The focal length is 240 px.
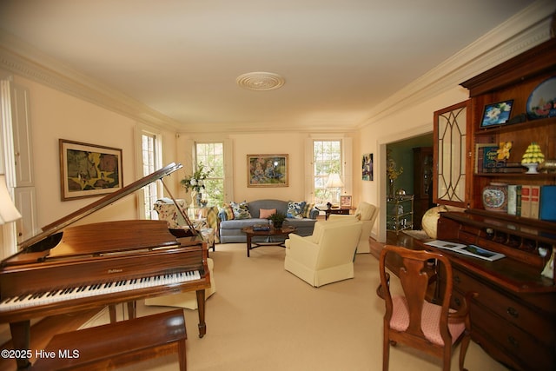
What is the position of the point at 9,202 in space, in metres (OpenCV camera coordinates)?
(-1.98, 0.13, 1.80)

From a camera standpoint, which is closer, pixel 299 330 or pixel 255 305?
pixel 299 330

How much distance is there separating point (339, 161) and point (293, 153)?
121 centimetres

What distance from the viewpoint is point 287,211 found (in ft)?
19.6

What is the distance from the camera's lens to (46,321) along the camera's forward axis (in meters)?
2.63

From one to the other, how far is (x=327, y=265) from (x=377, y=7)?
2.84 meters

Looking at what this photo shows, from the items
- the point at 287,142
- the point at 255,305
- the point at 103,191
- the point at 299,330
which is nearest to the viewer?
the point at 299,330

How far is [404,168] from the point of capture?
6469 mm

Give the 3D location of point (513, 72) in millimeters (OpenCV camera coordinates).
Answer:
(1824, -873, 1884)

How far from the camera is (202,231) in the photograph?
14.6 feet

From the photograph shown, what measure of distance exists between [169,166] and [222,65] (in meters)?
1.45

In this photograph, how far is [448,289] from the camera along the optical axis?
1467 millimetres

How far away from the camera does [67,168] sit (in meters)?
2.93

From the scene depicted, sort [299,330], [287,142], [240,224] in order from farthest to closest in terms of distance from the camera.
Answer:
[287,142], [240,224], [299,330]

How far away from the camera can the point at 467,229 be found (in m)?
2.45

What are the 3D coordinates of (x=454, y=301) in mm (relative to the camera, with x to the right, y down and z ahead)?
(1626, 1062, 2240)

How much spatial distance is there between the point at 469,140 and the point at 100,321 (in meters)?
4.18

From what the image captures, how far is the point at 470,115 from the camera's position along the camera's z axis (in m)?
2.31

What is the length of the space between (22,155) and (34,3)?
55.4 inches

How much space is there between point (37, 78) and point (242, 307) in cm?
334

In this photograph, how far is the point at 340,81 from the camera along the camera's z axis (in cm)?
338

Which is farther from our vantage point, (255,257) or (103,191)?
(255,257)
